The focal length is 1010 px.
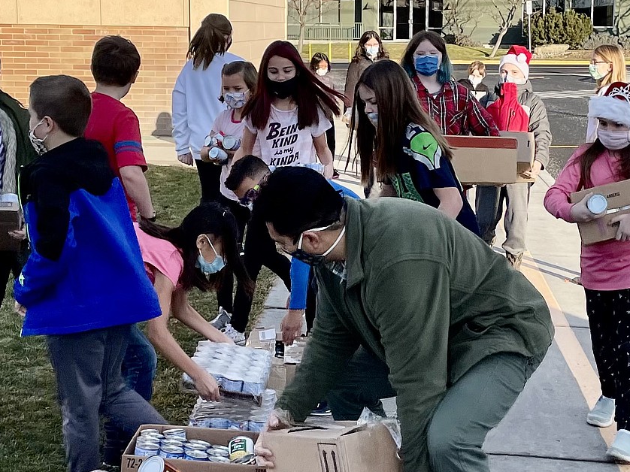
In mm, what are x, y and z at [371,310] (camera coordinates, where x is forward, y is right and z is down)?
(3125, 173, 229)

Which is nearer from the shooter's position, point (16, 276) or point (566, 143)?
point (16, 276)

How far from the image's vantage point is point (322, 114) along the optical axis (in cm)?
634

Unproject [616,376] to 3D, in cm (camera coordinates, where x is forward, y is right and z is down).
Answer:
(483, 144, 67)

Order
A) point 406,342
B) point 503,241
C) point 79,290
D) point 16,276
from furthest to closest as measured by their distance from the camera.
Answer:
point 503,241 → point 16,276 → point 79,290 → point 406,342

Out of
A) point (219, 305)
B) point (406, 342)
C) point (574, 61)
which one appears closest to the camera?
point (406, 342)

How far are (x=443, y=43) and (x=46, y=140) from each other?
401 cm

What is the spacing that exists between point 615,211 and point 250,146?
2.48 meters

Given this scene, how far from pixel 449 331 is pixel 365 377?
0.65m

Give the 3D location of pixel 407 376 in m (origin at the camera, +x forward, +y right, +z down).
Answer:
(3.09, 0.28, 0.43)

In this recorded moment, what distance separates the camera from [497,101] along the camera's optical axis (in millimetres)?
8698

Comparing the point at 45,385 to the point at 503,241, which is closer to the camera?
the point at 45,385

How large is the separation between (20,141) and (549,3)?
59.5 metres

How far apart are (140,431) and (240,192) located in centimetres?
189

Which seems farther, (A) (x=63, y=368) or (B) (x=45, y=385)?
(B) (x=45, y=385)

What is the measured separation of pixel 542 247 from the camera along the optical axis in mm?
9874

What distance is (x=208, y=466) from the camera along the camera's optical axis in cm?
367

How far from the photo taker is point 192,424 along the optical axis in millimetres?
4676

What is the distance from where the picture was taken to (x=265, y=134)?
248 inches

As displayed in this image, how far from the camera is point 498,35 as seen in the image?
195 feet

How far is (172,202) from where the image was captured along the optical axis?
38.5 ft

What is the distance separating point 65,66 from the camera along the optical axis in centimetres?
1743

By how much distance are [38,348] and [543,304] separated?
4.13m
